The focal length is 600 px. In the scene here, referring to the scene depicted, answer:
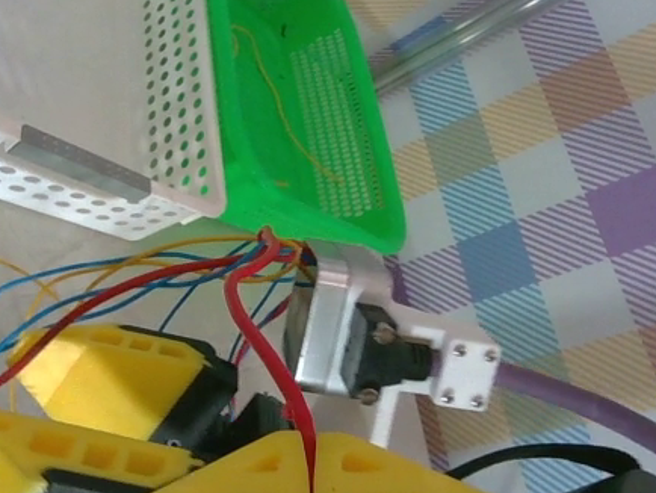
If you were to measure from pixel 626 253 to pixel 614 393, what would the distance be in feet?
0.539

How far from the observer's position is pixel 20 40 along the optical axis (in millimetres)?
399

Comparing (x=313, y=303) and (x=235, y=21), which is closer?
(x=313, y=303)

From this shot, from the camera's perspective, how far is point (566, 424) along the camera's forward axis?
0.705 m

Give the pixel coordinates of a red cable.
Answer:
[263, 342]

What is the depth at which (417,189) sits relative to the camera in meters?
0.879

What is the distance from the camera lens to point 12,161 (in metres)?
0.298

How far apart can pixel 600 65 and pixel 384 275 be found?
0.727 metres

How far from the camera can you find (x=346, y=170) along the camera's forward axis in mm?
655

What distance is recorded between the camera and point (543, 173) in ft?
2.573

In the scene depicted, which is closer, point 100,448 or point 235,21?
point 100,448

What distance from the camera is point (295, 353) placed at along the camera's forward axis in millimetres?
172

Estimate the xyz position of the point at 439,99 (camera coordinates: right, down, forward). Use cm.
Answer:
(16.6, -22.0, 89.1)

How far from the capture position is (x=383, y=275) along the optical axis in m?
0.173

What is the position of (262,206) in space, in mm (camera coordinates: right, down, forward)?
(-51, -31, 457)

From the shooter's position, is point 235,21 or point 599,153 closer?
point 235,21

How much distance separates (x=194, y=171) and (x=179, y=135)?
0.040 m

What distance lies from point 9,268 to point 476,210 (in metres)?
0.625
